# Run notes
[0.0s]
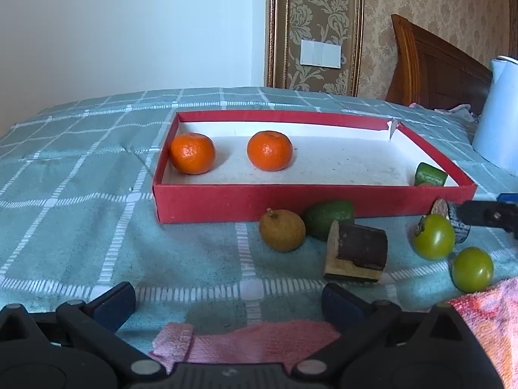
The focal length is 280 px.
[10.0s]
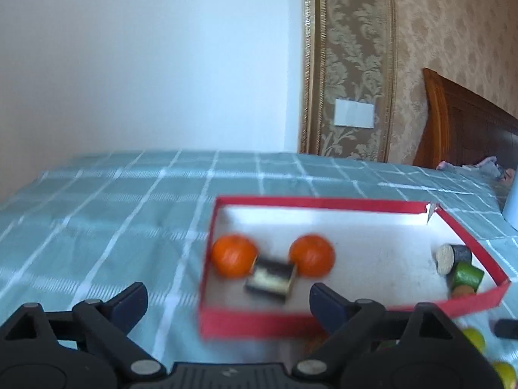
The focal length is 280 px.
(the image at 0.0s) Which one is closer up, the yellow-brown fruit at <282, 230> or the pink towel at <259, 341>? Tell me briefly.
The pink towel.

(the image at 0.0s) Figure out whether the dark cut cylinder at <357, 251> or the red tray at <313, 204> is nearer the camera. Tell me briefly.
the dark cut cylinder

